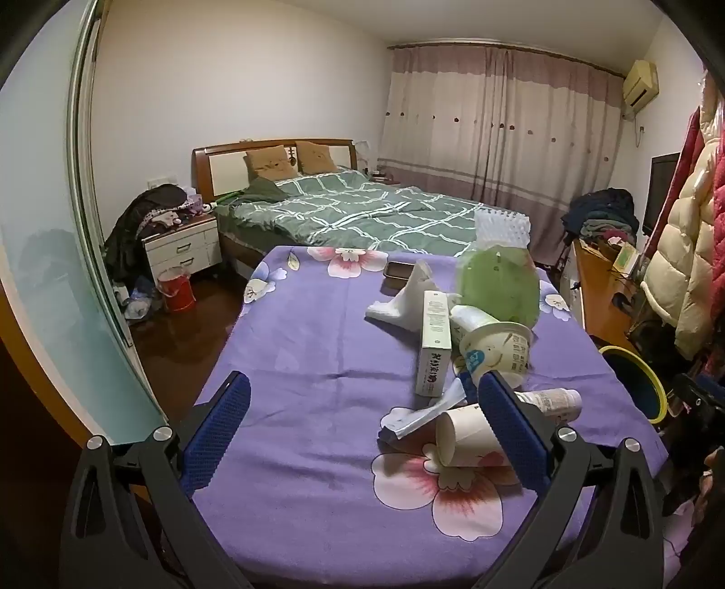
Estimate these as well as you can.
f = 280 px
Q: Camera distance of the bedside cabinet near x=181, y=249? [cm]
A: 165.3 centimeters
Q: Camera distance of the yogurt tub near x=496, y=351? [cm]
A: 26.9 centimeters
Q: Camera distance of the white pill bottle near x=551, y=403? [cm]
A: 22.9 centimeters
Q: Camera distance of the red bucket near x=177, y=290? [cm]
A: 152.8 centimeters
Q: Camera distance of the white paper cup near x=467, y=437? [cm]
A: 20.1 centimeters
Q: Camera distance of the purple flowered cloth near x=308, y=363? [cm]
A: 33.7 centimeters
